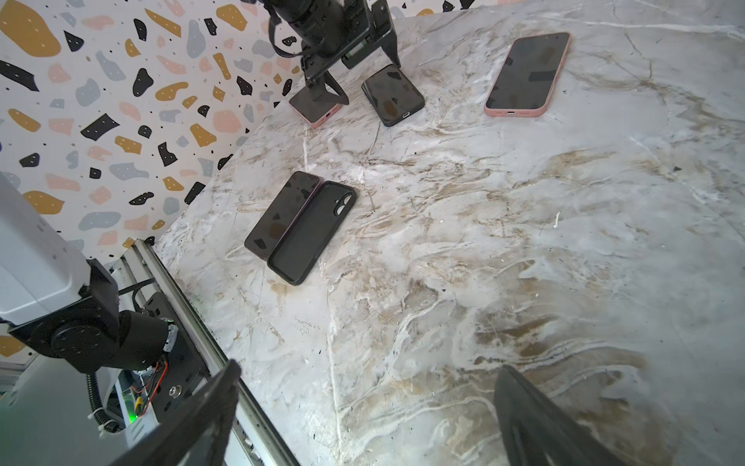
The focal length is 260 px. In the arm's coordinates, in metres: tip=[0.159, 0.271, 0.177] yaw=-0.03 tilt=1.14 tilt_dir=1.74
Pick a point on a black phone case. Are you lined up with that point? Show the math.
Black phone case: at (298, 249)
Where the gripper would land if it went straight down: (442, 409)
Error right in the picture ≈ -0.164 m
Error up in the picture ≈ 0.181 m
Picture right, in the arm's axes = (cos(yaw), sin(yaw)) = (cos(-0.03), sin(-0.03)) = (1.000, -0.030)
Picture up, in the arm's axes = (-sin(yaw), cos(yaw)) = (0.030, 1.000)
Move = error right × picture right + error up × picture up = -0.164 × (1.000, -0.030) + 0.181 × (0.030, 1.000) = (-0.159, 0.186) m
Target = tip + move = (0.159, 0.271) + (-0.159, 0.186) = (0.000, 0.457) m
Length of the move = √((-0.159)² + 0.186²) = 0.245 m
Lined up (within 0.02 m)? 0.245 ≥ 0.02, so no
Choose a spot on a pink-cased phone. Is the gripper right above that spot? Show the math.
Pink-cased phone: at (495, 112)
Where the gripper would land if it went straight down: (442, 409)
Error right in the picture ≈ 0.129 m
Error up in the picture ≈ 0.309 m
Picture right, in the arm's axes = (cos(yaw), sin(yaw)) = (cos(-0.03), sin(-0.03)) = (1.000, -0.030)
Picture up, in the arm's axes = (-sin(yaw), cos(yaw)) = (0.030, 1.000)
Move = error right × picture right + error up × picture up = 0.129 × (1.000, -0.030) + 0.309 × (0.030, 1.000) = (0.138, 0.305) m
Target = tip + move = (0.159, 0.271) + (0.138, 0.305) = (0.297, 0.576) m
Length of the move = √(0.138² + 0.305²) = 0.335 m
Lined up (within 0.02 m)? 0.335 ≥ 0.02, so no
